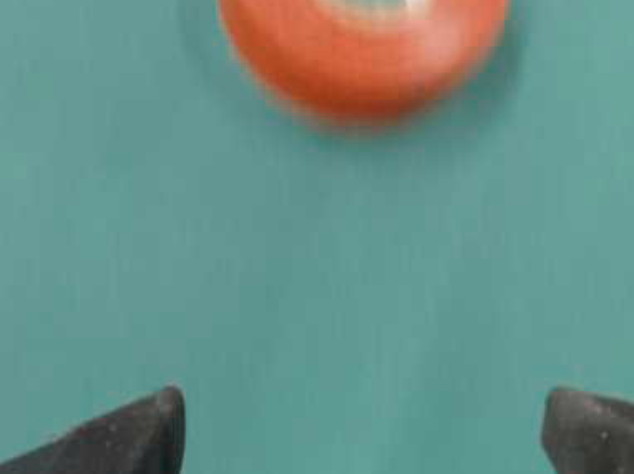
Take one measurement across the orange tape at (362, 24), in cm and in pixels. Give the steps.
Real span ≈ 6.6 cm
Edge pixels: (234, 46), (493, 46)
Span in the image = 493 - 234 = 259 px
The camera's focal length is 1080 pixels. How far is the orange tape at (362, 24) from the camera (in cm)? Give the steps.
Depth = focal length * real span / span in the image = 1080 * 6.6 / 259 = 27.5 cm
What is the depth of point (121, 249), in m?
0.266
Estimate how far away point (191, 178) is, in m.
0.274
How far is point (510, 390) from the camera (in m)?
0.268
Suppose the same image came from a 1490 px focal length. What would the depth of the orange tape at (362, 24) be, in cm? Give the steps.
Depth = focal length * real span / span in the image = 1490 * 6.6 / 259 = 38.0 cm
